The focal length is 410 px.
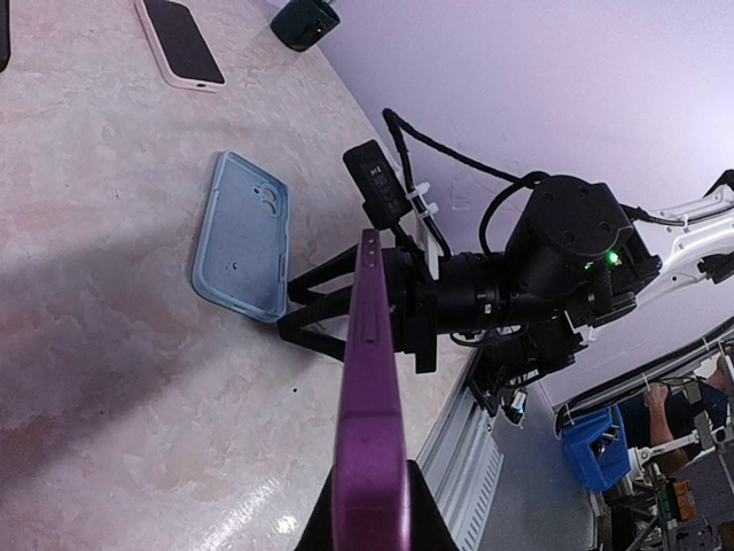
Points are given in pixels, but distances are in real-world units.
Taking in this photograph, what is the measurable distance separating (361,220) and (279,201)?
0.139 meters

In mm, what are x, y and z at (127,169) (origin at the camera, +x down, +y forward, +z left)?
(-75, 244, 170)

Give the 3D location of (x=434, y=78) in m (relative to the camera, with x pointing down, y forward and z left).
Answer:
(-0.379, 0.710, -0.126)

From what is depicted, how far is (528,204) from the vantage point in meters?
0.211

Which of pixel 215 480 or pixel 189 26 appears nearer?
pixel 215 480

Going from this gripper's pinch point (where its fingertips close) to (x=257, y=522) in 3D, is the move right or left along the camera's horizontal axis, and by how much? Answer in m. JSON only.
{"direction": "left", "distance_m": 0.066}

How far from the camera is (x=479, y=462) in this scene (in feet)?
1.393

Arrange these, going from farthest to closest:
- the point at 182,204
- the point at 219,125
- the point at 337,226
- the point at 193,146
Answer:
1. the point at 337,226
2. the point at 219,125
3. the point at 193,146
4. the point at 182,204

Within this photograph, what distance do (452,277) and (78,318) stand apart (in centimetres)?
22.6

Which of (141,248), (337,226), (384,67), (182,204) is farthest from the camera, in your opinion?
(384,67)

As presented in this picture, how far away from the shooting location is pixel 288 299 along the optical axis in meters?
0.315

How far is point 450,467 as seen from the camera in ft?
1.236

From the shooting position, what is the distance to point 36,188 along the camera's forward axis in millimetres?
180

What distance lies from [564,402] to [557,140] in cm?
52.4

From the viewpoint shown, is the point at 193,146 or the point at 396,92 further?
the point at 396,92

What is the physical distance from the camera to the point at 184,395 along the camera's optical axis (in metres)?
0.209

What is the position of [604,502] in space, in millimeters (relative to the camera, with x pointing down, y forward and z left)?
(570, 791, -597)

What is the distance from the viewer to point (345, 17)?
0.748 metres

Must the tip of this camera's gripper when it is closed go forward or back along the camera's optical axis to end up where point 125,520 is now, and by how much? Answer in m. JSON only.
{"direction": "forward", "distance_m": 0.051}

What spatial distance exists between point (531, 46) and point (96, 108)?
0.691 metres

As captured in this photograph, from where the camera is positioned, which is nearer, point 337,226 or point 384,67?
point 337,226

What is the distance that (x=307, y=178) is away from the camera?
17.10 inches

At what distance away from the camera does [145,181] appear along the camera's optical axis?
0.253 metres

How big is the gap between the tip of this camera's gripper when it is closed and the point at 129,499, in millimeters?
145

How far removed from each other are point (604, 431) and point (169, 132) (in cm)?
84.1

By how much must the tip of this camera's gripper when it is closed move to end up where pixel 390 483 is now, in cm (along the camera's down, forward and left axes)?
(-1.9, -3.8, -0.2)

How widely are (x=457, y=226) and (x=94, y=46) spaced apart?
65.6cm
